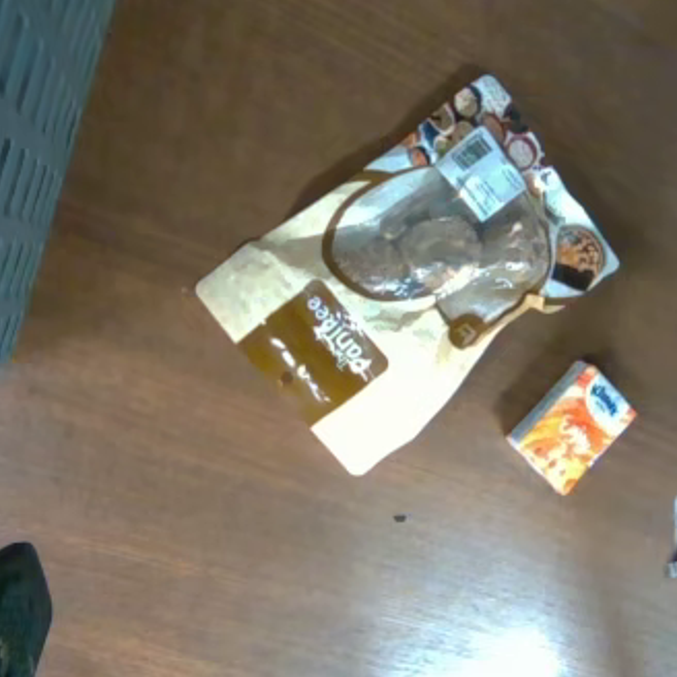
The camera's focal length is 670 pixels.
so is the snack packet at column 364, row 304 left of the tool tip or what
Yes
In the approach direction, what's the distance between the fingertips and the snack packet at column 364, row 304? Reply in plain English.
Only counting the approach direction, the snack packet at column 364, row 304 is forward of the fingertip plane by 0.305 m.
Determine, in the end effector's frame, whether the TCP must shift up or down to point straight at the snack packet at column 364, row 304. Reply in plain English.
In the gripper's frame, pointing straight at the snack packet at column 364, row 304 requires the gripper to move down.
